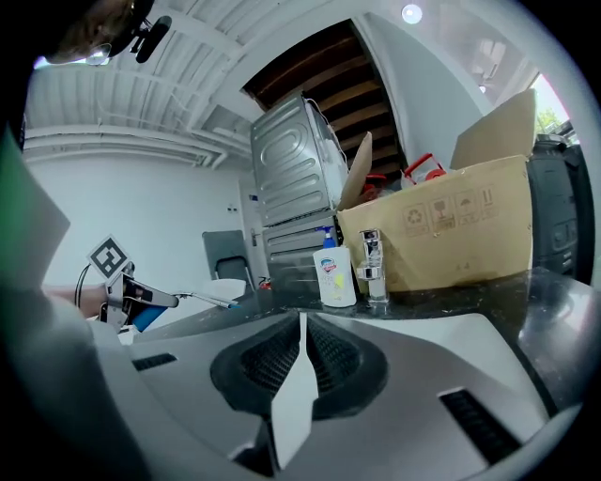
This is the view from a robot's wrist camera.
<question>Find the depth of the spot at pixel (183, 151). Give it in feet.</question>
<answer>4.9</answer>
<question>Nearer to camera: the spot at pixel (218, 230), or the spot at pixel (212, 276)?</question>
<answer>spot at pixel (212, 276)</answer>
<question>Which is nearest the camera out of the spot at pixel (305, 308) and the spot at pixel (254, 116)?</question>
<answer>spot at pixel (305, 308)</answer>
